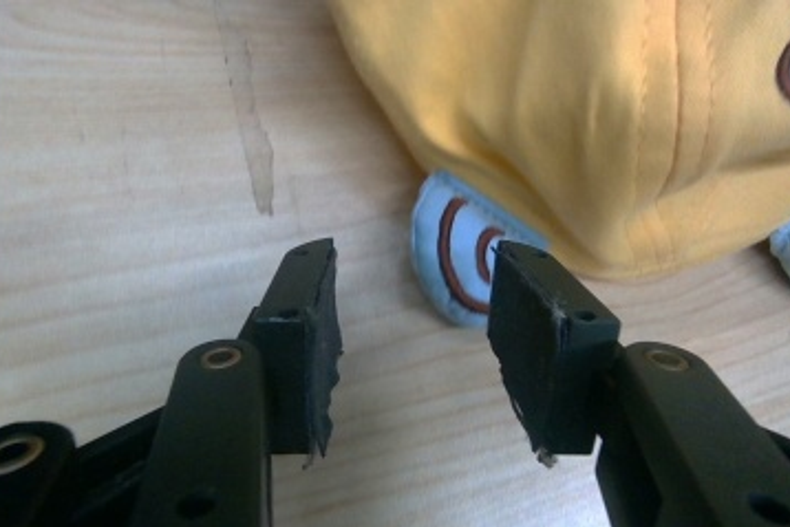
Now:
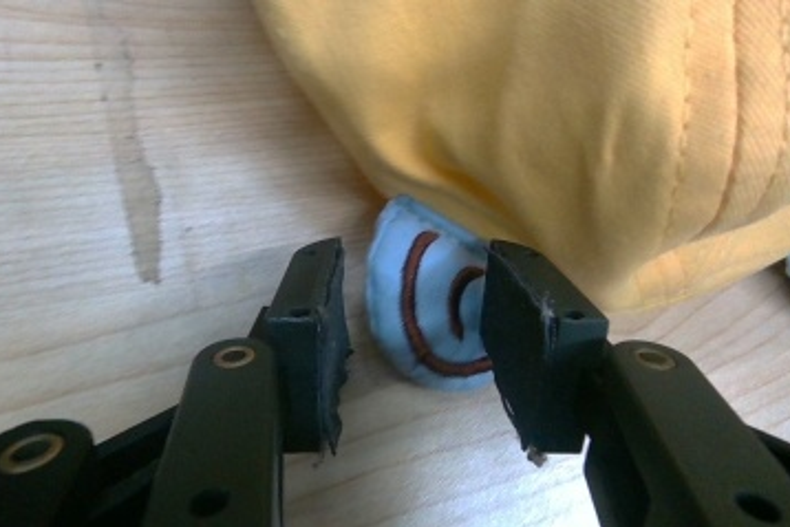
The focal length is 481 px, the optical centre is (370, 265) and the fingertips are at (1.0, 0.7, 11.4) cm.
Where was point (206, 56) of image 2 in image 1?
[304, 54]
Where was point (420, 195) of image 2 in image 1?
[454, 169]
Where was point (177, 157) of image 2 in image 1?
[284, 126]
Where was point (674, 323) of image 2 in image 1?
[671, 292]
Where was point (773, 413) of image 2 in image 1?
[765, 384]
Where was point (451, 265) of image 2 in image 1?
[478, 223]
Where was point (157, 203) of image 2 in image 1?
[270, 157]
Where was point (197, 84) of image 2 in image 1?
[298, 74]
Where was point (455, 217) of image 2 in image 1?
[481, 188]
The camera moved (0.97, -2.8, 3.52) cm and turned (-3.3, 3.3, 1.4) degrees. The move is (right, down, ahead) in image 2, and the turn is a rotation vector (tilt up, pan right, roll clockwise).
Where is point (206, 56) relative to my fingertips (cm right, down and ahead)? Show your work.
In image 1: (304, 54)
Lens distortion: small
Without the rotation = (304, 54) rotated by (3.3, -3.3, -1.4) degrees = (268, 20)
Parallax in x = 268 - 206 = 62 px
Pixels from centre = 268 - 370 = -102 px
Depth = (focal length * move right - pixels from centre * move ahead) / parallax = (481 * 0.97 - (-102) * 3.52) / 62 = (466.57 - (-359.04)) / 62 = 825.61 / 62 = 13.3 cm
Right of the camera = (x - centre x) * depth / focal length = (206 - 370) * 13.3 / 481 = -4.5 cm
Down from the camera = (y - centre y) * depth / focal length = (56 - 265) * 13.3 / 481 = -5.8 cm
Offset = (right, down, depth) - fingertips = (-4.5, -5.8, 13.3) - (1.0, 0.7, 11.4) = (-5.5, -6.5, 1.9) cm
Is that point where the fingertips would close? no
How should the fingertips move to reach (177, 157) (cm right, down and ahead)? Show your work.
In image 1: (284, 126)
Lens distortion: small
Without the rotation = (284, 126) rotated by (3.3, -3.3, -1.4) degrees = (249, 96)
Parallax in x = 249 - 177 = 72 px
Pixels from centre = 249 - 370 = -121 px
Depth = (focal length * move right - pixels from centre * move ahead) / parallax = (481 * 0.97 - (-121) * 3.52) / 72 = (466.57 - (-425.92)) / 72 = 892.49 / 72 = 12.4 cm
Right of the camera = (x - centre x) * depth / focal length = (177 - 370) * 12.4 / 481 = -5.0 cm
Down from the camera = (y - centre y) * depth / focal length = (157 - 265) * 12.4 / 481 = -2.8 cm
Offset = (right, down, depth) - fingertips = (-5.0, -2.8, 12.4) - (1.0, 0.7, 11.4) = (-6.0, -3.5, 1.0) cm
Is that point where the fingertips would close? no
